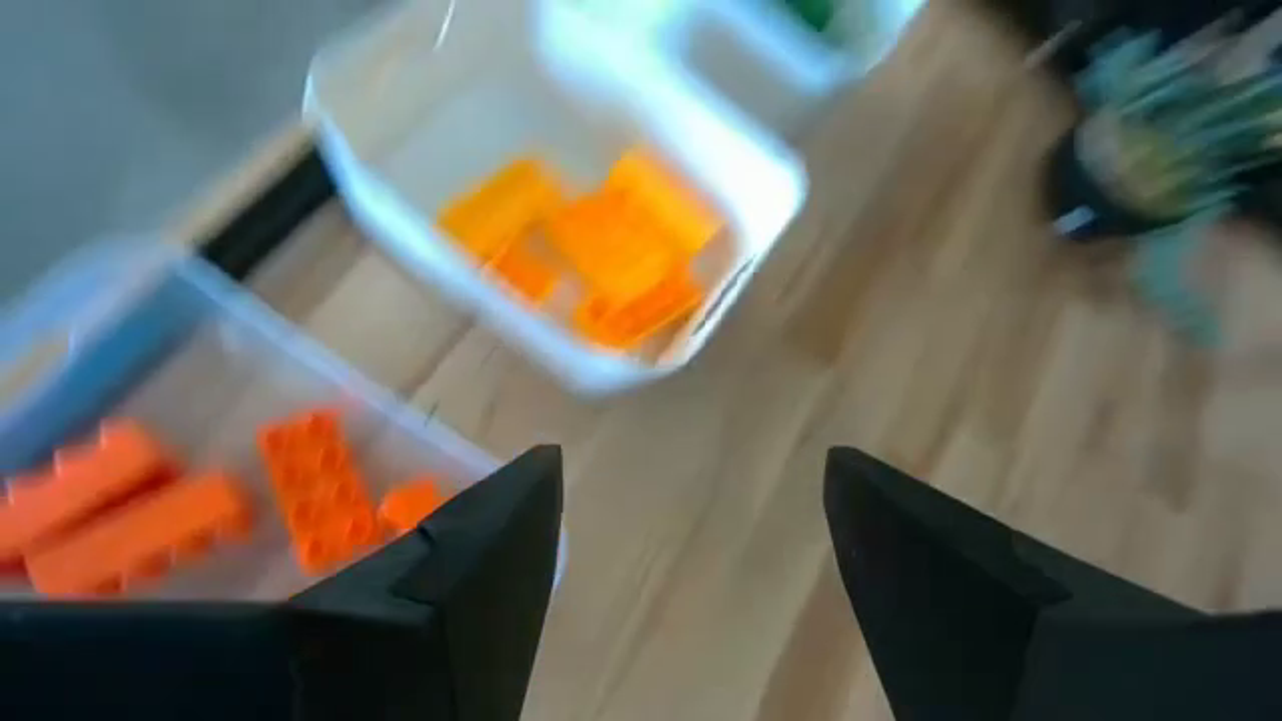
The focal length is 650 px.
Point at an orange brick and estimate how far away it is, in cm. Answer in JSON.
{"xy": [163, 529], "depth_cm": 23.5}
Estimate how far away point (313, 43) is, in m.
0.356
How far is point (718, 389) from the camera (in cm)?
35.5
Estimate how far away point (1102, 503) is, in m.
0.408
